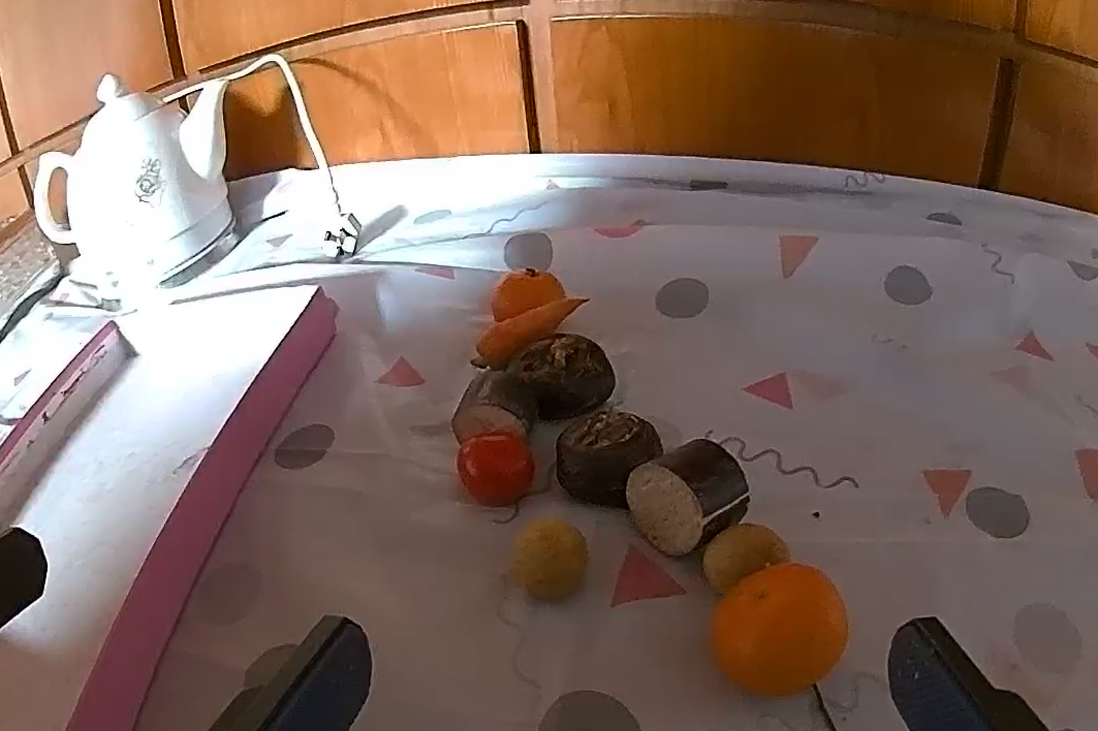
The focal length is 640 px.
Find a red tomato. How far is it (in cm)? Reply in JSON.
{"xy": [495, 463], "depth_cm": 23.3}
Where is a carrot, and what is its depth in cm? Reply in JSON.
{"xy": [535, 323], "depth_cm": 29.7}
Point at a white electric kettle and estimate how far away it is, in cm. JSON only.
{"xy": [145, 175], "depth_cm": 35.6}
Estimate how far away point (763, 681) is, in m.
0.17
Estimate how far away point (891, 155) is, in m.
0.45
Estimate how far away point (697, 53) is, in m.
0.42
